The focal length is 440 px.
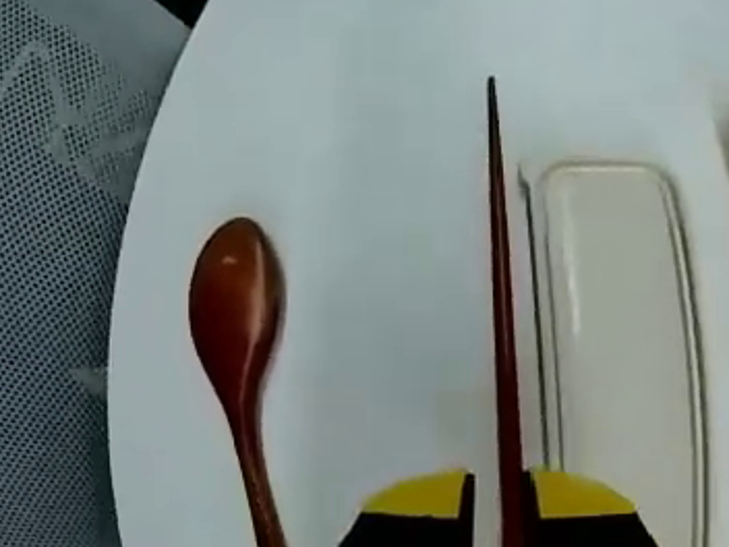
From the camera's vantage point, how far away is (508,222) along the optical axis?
0.142m

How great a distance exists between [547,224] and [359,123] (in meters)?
0.085

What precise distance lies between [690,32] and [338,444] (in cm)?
23.7

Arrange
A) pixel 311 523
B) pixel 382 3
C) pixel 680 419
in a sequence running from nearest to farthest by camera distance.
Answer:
pixel 680 419
pixel 311 523
pixel 382 3

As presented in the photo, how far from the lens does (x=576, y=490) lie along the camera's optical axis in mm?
84

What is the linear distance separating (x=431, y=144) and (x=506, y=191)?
34mm

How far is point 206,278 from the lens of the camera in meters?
0.157

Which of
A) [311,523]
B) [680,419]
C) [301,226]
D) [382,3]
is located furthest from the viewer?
[382,3]

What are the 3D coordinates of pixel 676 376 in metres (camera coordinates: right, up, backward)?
(0.099, -0.034, -0.112)

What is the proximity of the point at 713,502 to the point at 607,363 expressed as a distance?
0.216 ft

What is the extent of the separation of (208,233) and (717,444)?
208mm

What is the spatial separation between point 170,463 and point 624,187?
8.09 inches

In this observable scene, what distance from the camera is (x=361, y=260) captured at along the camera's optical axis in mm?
154

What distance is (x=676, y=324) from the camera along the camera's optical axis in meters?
0.117

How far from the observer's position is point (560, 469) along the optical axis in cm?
11.7

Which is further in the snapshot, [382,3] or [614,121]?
[382,3]

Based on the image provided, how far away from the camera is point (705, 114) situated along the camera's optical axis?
0.131 meters

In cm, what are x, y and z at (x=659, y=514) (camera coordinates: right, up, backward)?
(9.0, -8.1, -10.2)

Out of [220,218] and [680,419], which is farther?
[220,218]

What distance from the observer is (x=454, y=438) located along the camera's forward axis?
129 millimetres

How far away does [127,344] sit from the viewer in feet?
0.575

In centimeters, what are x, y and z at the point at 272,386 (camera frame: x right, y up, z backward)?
(-3.4, -3.9, -15.1)

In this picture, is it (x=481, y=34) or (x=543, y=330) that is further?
(x=481, y=34)
